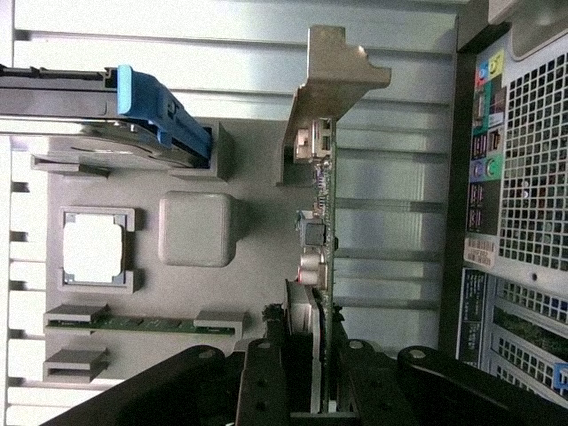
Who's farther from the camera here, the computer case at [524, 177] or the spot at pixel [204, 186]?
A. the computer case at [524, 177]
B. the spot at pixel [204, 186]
B. the spot at pixel [204, 186]

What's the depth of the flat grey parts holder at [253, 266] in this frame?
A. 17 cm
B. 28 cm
B. 28 cm

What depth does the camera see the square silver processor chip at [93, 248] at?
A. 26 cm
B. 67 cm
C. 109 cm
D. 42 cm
A. 26 cm

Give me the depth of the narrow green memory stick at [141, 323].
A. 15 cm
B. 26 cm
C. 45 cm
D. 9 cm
B. 26 cm

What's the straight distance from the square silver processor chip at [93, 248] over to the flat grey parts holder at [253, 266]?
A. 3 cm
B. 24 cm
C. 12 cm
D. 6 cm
C. 12 cm

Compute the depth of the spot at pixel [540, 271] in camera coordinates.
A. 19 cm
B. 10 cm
A. 19 cm

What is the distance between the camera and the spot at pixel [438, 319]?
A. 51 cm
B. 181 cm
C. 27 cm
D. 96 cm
C. 27 cm

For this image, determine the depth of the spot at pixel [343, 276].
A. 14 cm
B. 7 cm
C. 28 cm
C. 28 cm

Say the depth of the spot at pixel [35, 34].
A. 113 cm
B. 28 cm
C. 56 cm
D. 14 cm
B. 28 cm

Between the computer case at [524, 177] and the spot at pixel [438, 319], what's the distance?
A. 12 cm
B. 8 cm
A. 12 cm

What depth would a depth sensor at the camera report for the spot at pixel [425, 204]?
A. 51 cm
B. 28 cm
B. 28 cm

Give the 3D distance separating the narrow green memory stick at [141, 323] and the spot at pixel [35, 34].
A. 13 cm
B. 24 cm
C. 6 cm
B. 24 cm

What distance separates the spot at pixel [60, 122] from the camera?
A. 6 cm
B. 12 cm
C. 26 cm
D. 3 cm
B. 12 cm

